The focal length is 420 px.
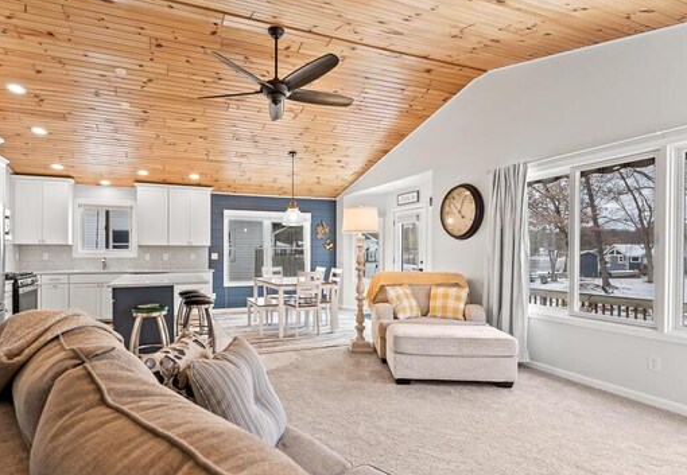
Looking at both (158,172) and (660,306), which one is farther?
(158,172)

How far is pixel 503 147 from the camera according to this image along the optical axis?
15.4ft

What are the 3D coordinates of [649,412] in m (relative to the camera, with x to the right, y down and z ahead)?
(2.24, 1.29, 3.16)

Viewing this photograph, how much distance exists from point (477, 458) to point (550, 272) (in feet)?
8.54

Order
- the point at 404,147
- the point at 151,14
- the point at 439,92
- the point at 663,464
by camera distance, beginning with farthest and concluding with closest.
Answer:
the point at 404,147, the point at 439,92, the point at 151,14, the point at 663,464

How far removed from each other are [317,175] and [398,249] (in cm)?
202

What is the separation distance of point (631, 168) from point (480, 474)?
292 cm

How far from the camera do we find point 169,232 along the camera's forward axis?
7076 mm

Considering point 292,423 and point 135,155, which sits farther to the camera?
point 135,155

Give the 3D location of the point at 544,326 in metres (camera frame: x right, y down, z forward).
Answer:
(1.98, 0.88, 4.24)

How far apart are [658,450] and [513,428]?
0.78 metres

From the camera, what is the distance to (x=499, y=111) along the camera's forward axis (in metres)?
4.72

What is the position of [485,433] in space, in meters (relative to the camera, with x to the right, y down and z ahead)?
(0.91, 1.27, 2.72)

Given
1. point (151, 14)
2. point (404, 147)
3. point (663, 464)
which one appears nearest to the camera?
point (663, 464)

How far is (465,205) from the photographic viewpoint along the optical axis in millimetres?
5167

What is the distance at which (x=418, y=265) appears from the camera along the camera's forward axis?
720 centimetres

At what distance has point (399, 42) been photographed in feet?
12.7

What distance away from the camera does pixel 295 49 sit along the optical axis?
12.8 ft

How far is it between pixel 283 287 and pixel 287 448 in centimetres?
430

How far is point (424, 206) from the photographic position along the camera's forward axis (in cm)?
700

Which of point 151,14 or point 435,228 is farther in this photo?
point 435,228

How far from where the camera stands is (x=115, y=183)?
22.7 feet

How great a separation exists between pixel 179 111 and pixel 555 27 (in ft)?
12.6
